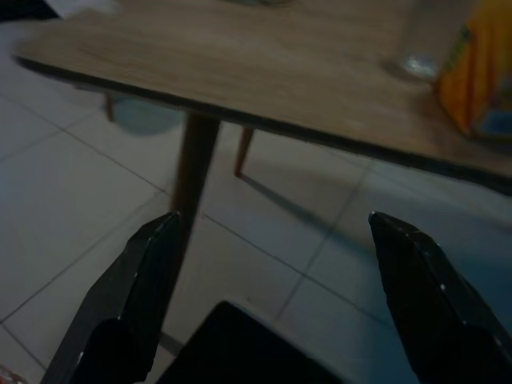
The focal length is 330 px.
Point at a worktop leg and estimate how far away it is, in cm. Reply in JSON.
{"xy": [198, 144], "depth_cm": 42.0}
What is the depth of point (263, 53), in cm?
30.6
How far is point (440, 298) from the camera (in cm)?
7.0
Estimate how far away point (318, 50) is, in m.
0.321
